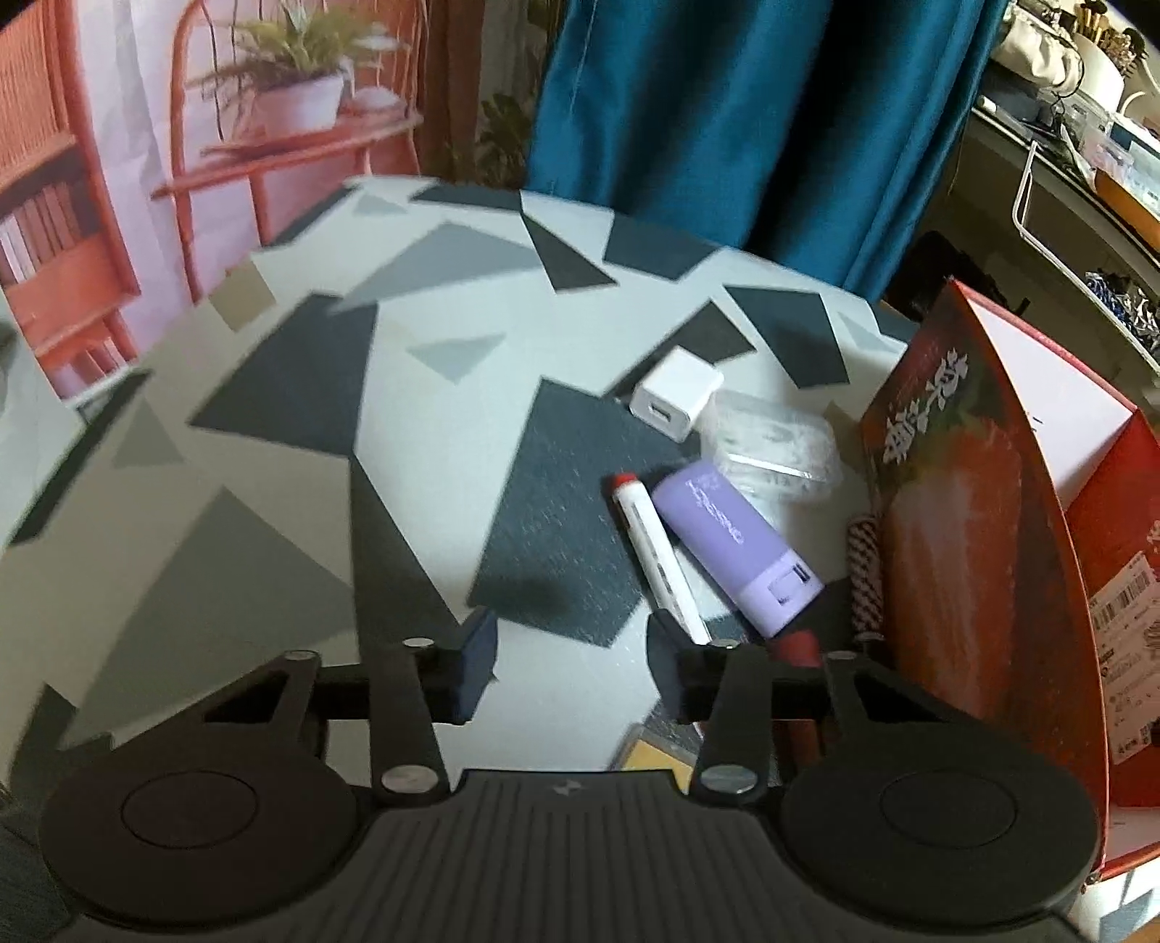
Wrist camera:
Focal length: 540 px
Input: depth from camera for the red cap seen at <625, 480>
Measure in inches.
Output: About 10.8 inches
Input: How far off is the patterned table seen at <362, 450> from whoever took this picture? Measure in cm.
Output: About 26.6 centimeters
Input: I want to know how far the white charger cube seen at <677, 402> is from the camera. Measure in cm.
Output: About 29.0 centimeters
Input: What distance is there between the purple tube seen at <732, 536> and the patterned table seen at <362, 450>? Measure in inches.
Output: About 7.4 inches
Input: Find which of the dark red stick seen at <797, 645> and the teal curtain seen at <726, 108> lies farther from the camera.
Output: The teal curtain
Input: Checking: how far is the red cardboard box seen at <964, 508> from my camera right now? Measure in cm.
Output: About 19.8 centimeters
